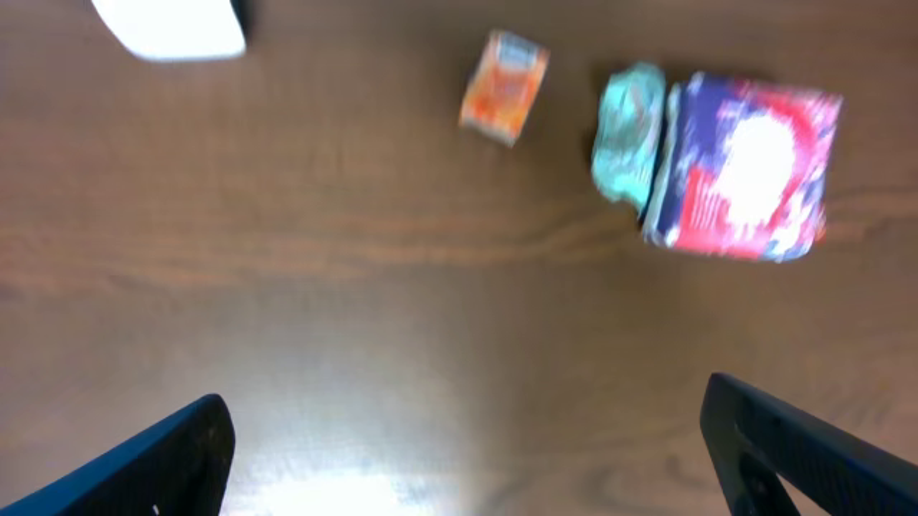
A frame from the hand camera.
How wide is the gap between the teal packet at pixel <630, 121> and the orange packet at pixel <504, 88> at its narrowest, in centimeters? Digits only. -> 5.0
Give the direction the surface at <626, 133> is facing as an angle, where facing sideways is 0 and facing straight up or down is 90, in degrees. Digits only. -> 64
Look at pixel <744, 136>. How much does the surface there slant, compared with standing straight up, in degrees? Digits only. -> 80
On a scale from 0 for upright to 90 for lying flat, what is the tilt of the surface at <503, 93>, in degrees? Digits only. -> 84
